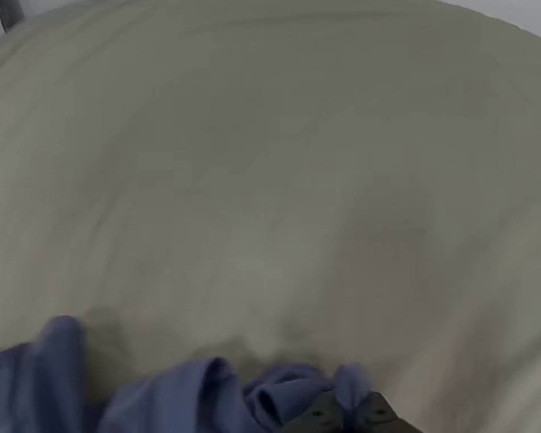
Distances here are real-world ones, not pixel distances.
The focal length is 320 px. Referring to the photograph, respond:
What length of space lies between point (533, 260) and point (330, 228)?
0.122 m

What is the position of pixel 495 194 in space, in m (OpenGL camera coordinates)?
(0.141, 0.018, -0.170)

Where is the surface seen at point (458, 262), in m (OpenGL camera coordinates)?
(0.098, -0.023, -0.147)

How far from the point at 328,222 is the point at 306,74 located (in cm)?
15.9

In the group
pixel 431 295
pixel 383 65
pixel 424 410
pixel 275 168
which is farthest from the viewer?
pixel 383 65

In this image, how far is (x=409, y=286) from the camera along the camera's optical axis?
14.4cm

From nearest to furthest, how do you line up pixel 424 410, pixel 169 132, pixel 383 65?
pixel 424 410, pixel 169 132, pixel 383 65

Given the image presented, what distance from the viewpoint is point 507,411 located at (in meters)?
0.099

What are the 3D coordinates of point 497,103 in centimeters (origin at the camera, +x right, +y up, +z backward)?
(19.7, 11.2, -23.3)

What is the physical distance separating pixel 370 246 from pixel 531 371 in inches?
4.24

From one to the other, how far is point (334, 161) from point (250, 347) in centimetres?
12.2

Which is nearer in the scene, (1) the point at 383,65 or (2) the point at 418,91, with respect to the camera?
(2) the point at 418,91

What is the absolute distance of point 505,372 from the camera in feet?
0.359

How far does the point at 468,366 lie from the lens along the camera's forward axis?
0.116 meters

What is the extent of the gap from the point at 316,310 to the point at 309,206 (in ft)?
0.198

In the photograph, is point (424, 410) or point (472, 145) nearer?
point (424, 410)

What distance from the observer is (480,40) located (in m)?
0.333

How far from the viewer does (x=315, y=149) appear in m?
0.206

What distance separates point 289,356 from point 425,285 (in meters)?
0.076

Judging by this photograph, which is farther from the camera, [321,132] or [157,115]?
[157,115]

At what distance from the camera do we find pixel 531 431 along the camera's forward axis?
89 mm

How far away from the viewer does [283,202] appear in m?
0.183

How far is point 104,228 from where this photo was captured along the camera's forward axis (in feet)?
0.628
